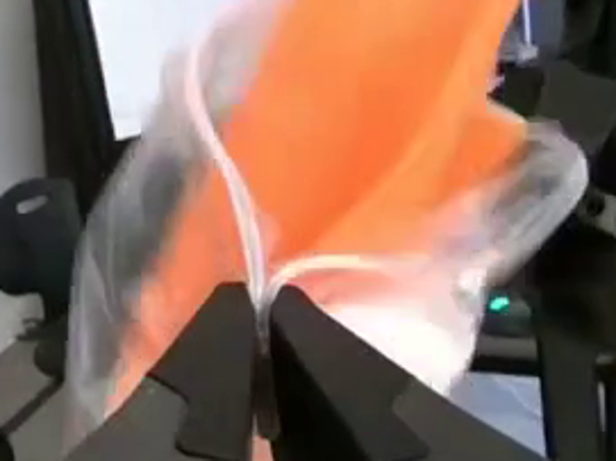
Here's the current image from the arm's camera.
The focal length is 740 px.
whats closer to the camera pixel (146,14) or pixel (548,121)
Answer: pixel (548,121)
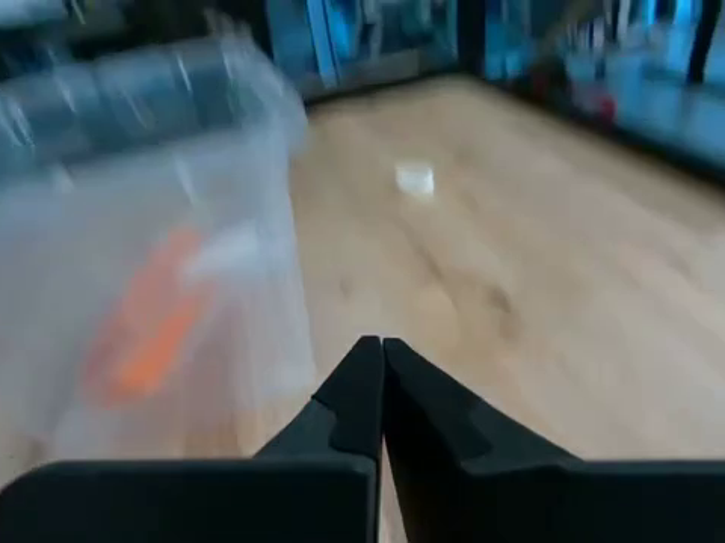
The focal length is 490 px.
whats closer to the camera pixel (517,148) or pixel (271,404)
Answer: pixel (271,404)
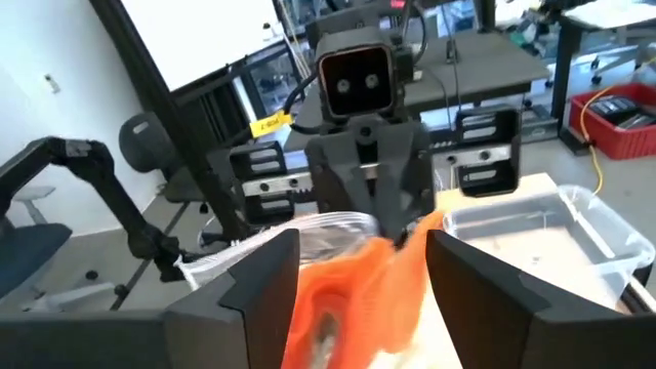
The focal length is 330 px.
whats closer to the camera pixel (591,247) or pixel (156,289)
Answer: pixel (591,247)
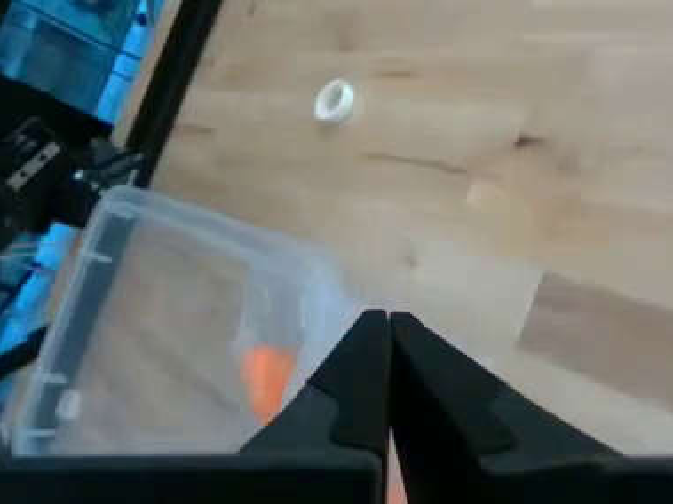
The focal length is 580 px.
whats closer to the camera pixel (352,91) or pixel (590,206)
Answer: pixel (590,206)
